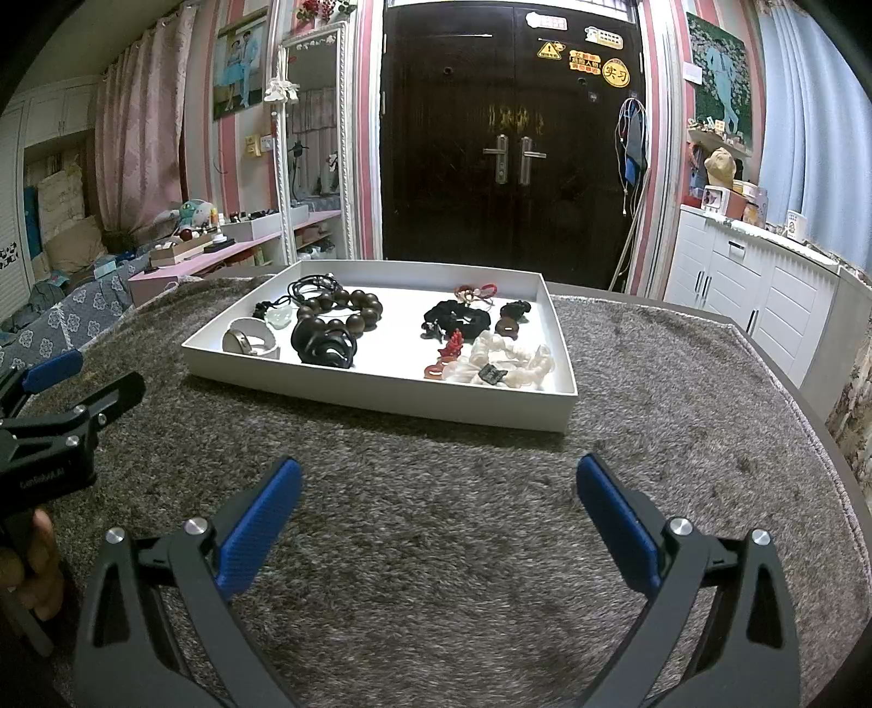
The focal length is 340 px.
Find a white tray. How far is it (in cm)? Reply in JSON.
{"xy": [386, 379], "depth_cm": 21.4}
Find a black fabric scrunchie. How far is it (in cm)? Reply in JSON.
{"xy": [452, 316], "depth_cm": 34.2}
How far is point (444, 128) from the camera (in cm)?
148.3
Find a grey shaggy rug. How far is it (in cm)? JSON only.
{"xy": [440, 566], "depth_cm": 13.9}
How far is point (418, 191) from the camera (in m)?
1.702
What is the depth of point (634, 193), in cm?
141.6
